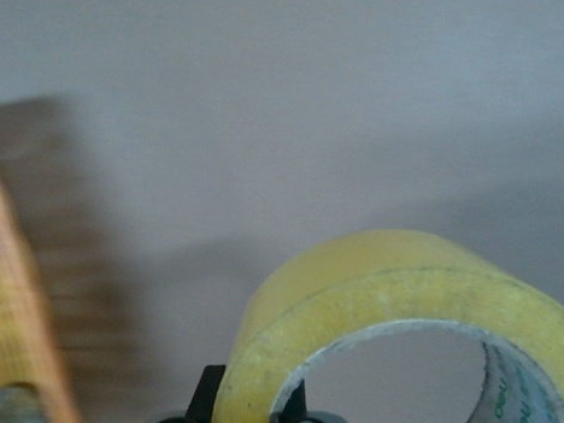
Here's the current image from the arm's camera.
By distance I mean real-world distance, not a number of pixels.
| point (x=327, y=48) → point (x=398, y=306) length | 23.6 centimeters |
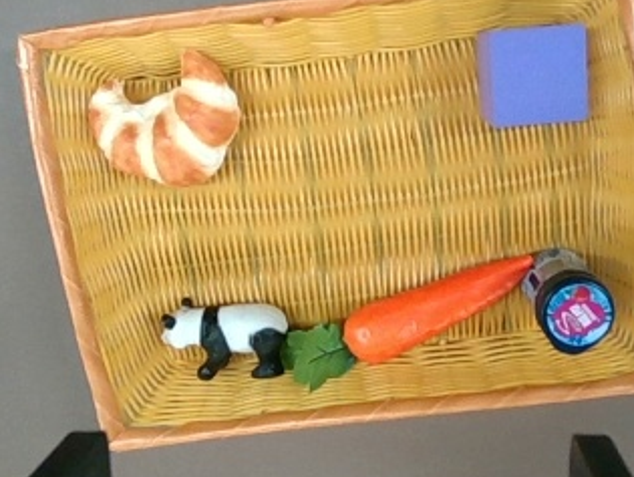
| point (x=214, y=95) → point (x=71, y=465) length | 40.0 centimeters |
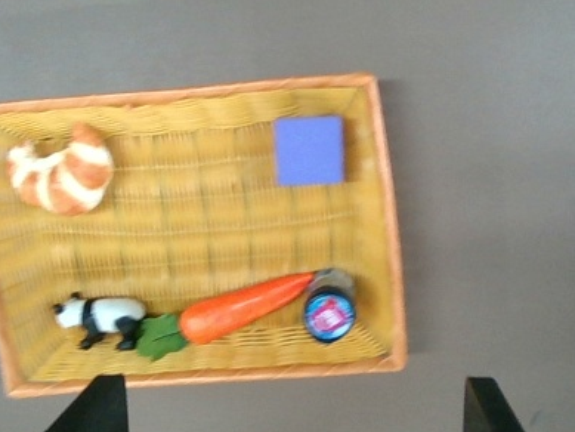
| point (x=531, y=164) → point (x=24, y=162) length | 50.8 centimeters |
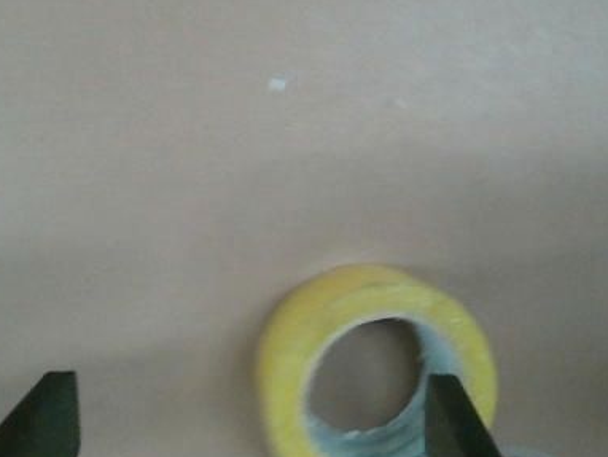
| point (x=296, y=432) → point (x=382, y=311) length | 7.0 centimeters |
